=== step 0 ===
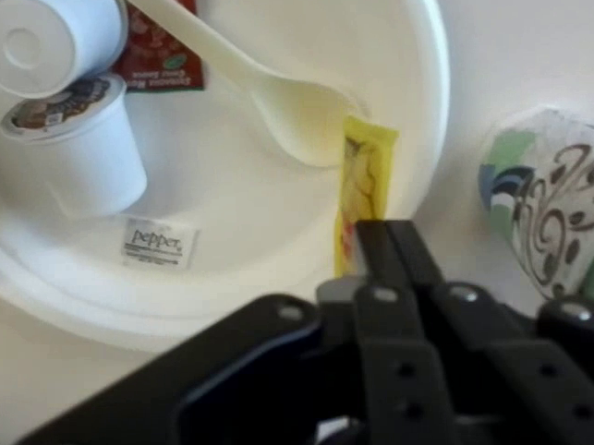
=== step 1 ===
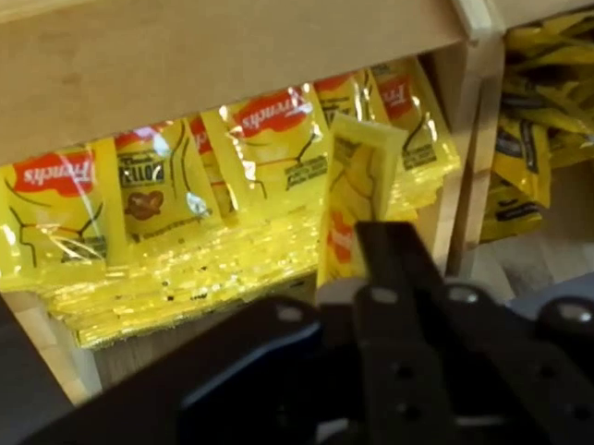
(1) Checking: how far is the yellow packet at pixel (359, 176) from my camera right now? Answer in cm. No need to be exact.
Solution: Approximately 17 cm.
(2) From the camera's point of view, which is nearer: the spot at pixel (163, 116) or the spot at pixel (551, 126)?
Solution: The spot at pixel (163, 116), by the look of it.
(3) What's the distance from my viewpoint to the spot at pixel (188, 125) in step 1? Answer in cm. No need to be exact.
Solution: 21 cm, roughly.
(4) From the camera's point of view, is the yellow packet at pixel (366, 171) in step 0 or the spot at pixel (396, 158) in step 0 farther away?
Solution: That would be the spot at pixel (396, 158) in step 0.
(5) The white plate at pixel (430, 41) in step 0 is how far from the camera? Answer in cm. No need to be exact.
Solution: Roughly 28 cm from the viewpoint.
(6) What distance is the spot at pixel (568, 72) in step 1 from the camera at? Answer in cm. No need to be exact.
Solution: The camera is 22 cm from the spot at pixel (568, 72) in step 1.
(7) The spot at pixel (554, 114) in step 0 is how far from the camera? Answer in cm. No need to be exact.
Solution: It's 30 cm away.
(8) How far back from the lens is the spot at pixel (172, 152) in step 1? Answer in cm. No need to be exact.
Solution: 21 cm, roughly.
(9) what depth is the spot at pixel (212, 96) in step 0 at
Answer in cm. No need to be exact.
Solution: That's 29 cm.
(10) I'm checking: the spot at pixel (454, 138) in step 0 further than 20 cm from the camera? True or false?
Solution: true
